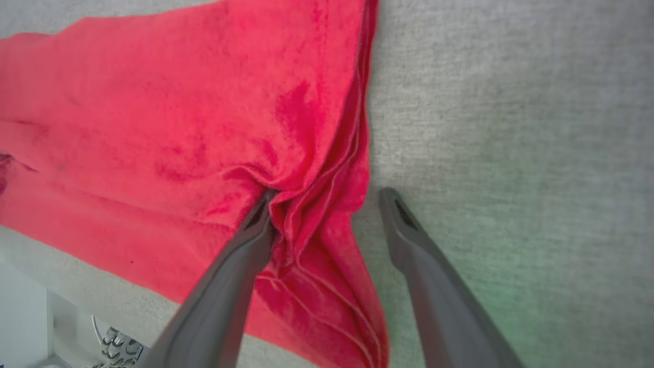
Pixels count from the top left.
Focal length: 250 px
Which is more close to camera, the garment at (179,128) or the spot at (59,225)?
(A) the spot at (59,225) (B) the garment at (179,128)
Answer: (B) the garment at (179,128)
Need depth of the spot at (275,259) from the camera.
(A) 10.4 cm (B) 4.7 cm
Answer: (A) 10.4 cm
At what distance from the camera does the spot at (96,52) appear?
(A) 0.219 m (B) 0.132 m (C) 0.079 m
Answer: (B) 0.132 m
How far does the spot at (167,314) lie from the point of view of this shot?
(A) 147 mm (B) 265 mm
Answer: (A) 147 mm
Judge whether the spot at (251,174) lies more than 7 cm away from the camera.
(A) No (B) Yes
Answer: (B) Yes
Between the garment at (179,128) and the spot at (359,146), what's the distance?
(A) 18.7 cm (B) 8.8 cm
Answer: (B) 8.8 cm
